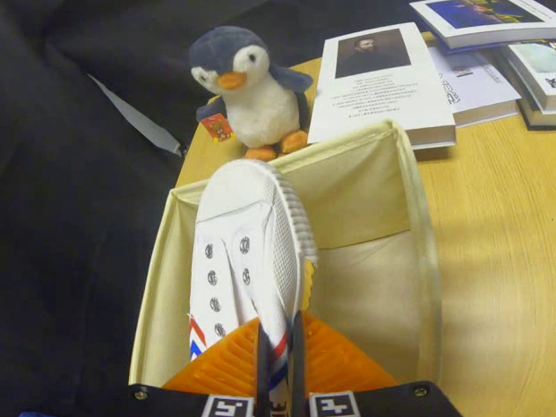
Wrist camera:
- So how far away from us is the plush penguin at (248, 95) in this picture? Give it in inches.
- From the lens, the plush penguin at (248, 95) is about 14 inches away.
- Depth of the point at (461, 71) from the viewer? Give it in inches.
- From the viewpoint of this photo, the point at (461, 71) is 12 inches away.
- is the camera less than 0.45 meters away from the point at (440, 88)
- Yep.
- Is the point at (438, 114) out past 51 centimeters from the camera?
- Nope.
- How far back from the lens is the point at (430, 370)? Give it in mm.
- The z-distance from the camera to the point at (430, 370) is 97 millimeters.
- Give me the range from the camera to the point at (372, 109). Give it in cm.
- The distance between the lens and the point at (372, 109) is 31 centimeters.
